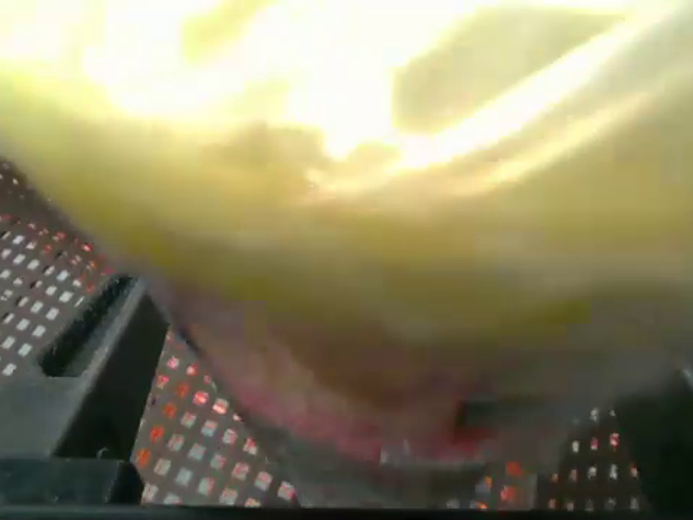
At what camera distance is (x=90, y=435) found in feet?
0.254

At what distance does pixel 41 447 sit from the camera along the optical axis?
0.221 ft

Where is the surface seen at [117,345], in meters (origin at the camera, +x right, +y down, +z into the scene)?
(-0.043, 0.016, 0.087)

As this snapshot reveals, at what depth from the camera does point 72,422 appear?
0.238ft

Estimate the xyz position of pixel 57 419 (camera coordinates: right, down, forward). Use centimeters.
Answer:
(-4.5, 2.5, 7.1)

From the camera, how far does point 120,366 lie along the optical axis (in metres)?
0.088

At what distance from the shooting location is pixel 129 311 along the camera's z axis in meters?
0.093

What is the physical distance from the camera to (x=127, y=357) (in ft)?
0.300

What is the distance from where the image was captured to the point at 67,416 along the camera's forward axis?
0.237 ft

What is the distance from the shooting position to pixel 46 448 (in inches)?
2.65

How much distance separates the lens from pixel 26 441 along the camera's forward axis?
0.223ft
